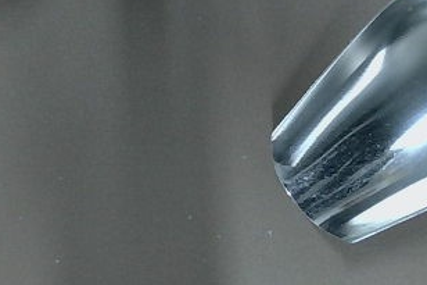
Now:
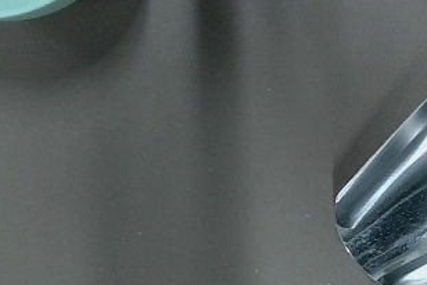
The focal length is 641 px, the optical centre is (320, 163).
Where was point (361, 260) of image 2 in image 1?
[303, 204]
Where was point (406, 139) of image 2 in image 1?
[349, 69]
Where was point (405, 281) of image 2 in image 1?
[350, 226]
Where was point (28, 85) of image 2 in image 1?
out of view
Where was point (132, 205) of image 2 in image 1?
[51, 147]
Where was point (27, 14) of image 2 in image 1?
out of view
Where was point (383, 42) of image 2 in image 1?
out of view
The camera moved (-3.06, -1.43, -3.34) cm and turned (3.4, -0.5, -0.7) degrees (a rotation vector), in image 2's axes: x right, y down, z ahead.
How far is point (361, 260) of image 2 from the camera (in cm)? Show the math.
Match in image 1: (303, 204)
Lens distortion: small
Corrected for the turn = (303, 204) rotated by (-3.4, 0.5, 0.7) degrees = (308, 242)
Shift in x = 308 - 361 = -53 px
Pixels from centre = 308 - 320 = -12 px
Depth = (focal length × move right - pixels from centre × move ahead) / shift = (641 × (-3.06) - (-12) × (-3.34)) / (-53) = (-1961.46 - 40.08) / (-53) = -2001.54 / (-53) = 37.8 cm
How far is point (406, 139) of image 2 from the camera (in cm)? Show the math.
Match in image 1: (349, 69)
Lens distortion: small
Corrected for the turn = (349, 69) rotated by (-3.4, 0.5, 0.7) degrees = (355, 108)
Shift in x = 355 - 406 = -51 px
Pixels from centre = 355 - 320 = 35 px
Depth = (focal length × move right - pixels from centre × move ahead) / shift = (641 × (-3.06) - 35 × (-3.34)) / (-51) = (-1961.46 - (-116.9)) / (-51) = -1844.56 / (-51) = 36.2 cm
